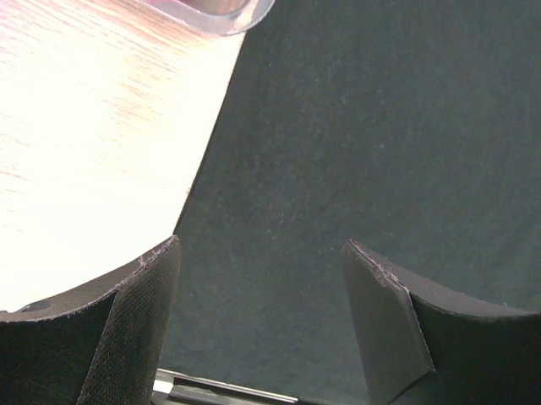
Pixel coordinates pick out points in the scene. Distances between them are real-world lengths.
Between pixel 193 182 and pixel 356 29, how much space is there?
0.21 m

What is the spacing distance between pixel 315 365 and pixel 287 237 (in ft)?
0.47

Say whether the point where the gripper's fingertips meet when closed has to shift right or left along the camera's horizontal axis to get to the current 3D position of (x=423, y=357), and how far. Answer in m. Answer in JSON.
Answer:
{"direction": "right", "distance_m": 0.038}

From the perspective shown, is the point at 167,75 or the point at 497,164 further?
the point at 497,164

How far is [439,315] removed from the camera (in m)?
0.07

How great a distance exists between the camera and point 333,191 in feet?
1.08

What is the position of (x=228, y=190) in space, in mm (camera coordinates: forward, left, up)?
(309, 40, 13)

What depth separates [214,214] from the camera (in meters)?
0.31

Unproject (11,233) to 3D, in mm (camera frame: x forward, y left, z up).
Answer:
(277, 219, -24)

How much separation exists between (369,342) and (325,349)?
26.0cm

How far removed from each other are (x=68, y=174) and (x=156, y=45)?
13.3cm

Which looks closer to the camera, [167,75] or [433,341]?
[433,341]

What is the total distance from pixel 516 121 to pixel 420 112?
4.75 inches

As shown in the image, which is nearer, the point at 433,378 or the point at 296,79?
the point at 433,378

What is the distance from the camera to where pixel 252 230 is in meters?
0.32

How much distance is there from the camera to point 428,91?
1.113 feet

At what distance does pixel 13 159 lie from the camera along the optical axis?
0.27 metres

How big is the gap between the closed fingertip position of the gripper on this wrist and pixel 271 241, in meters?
0.17

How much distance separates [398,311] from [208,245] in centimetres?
24.1

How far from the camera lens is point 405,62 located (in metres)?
0.33

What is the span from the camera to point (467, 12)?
339 millimetres

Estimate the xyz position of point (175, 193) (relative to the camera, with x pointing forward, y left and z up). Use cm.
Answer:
(30.0, 8.7, 1.0)

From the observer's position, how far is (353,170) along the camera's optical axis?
33.2cm

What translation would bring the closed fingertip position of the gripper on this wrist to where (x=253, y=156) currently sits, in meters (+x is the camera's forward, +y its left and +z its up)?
(0.161, 0.014, 0.063)

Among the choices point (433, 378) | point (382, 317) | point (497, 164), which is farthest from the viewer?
point (497, 164)

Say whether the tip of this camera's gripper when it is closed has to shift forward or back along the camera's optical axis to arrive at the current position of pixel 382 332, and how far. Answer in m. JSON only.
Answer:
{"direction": "back", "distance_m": 0.049}

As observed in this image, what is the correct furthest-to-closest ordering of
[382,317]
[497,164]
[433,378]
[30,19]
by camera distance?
1. [497,164]
2. [30,19]
3. [382,317]
4. [433,378]
